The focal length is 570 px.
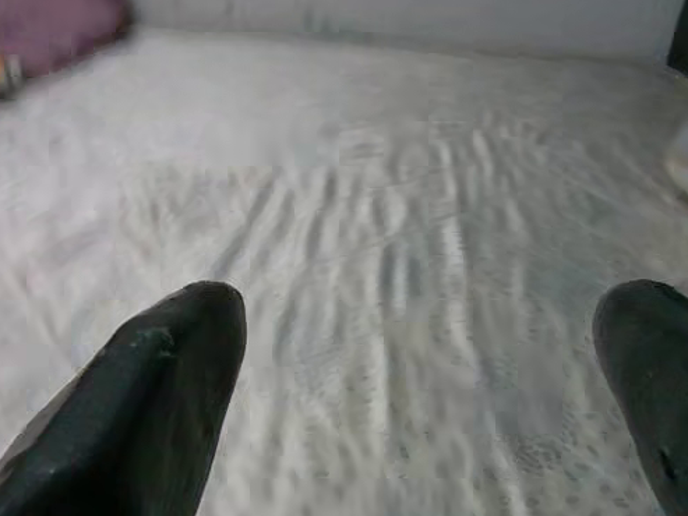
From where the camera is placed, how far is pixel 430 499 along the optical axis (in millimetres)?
311

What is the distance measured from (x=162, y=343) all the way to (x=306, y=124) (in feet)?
2.653

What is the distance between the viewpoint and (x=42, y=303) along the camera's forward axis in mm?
465

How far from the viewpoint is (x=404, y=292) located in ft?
1.596

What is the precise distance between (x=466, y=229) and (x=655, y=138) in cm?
46.9

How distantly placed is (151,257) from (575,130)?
0.669 metres

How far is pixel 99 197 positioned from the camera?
63.1cm

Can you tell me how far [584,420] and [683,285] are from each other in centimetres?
23.4

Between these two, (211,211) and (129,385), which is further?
(211,211)

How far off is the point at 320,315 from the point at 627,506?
252 millimetres

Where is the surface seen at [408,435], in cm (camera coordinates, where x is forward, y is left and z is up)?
(35.0, -4.0, -11.2)

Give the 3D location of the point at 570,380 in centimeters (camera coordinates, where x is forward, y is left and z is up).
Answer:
(39.5, -16.2, -8.8)

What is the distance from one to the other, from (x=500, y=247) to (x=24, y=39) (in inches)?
39.48

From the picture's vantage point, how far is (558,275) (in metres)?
0.516

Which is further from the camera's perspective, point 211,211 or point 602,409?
point 211,211

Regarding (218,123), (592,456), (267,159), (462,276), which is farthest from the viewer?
(218,123)

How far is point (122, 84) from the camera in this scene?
1.005m

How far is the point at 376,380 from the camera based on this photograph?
1.290 ft

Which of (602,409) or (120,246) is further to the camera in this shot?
(120,246)

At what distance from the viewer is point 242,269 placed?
51.2 cm

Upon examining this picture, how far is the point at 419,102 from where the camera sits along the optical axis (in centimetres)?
97.5

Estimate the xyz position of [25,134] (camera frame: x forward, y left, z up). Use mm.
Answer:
(791, 421, 163)

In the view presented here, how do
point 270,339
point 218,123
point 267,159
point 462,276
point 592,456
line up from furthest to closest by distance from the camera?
point 218,123 → point 267,159 → point 462,276 → point 270,339 → point 592,456
